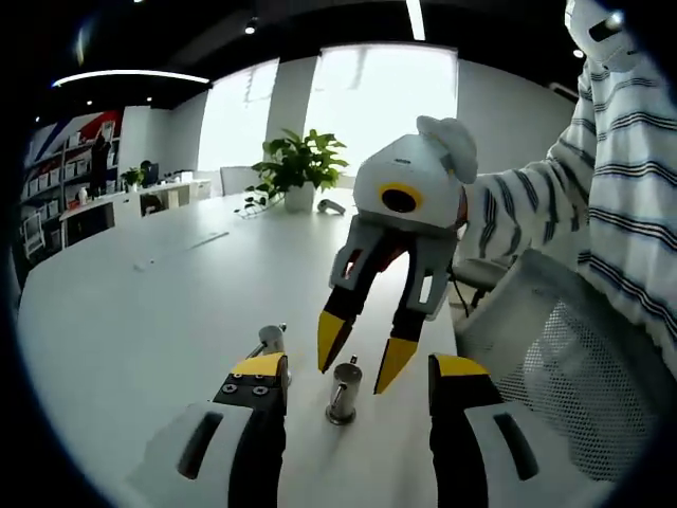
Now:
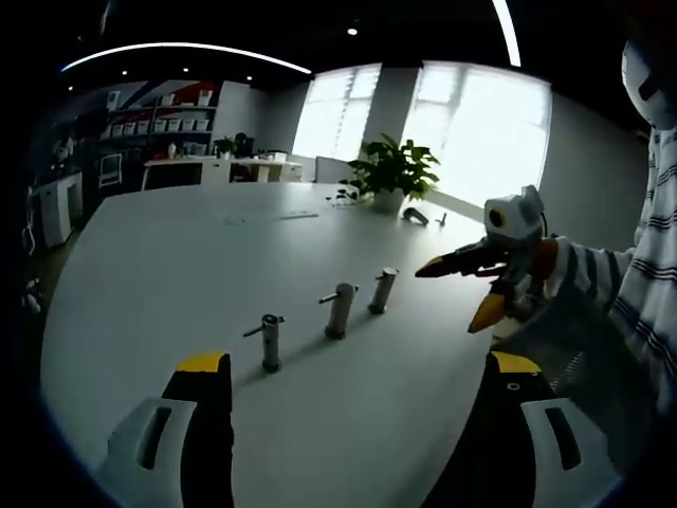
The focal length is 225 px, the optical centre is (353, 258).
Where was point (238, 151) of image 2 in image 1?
[145, 181]
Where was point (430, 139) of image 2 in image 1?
[333, 125]
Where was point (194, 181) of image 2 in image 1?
[108, 224]
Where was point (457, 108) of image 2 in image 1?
[359, 89]
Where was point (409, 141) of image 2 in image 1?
[312, 131]
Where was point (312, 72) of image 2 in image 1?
[210, 80]
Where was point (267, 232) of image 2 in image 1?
[179, 268]
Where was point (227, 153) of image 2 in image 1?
[135, 185]
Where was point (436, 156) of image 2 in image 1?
[341, 140]
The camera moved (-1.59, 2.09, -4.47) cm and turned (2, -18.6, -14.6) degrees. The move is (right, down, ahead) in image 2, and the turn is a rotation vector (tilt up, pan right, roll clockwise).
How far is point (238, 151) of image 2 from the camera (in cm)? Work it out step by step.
Same point in image 1: (145, 181)
Lens distortion: too large to triangulate
Estimated depth ≈ 303.4 cm
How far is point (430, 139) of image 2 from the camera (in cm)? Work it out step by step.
Same point in image 1: (333, 125)
Lens distortion: too large to triangulate
Estimated depth ≈ 235.6 cm
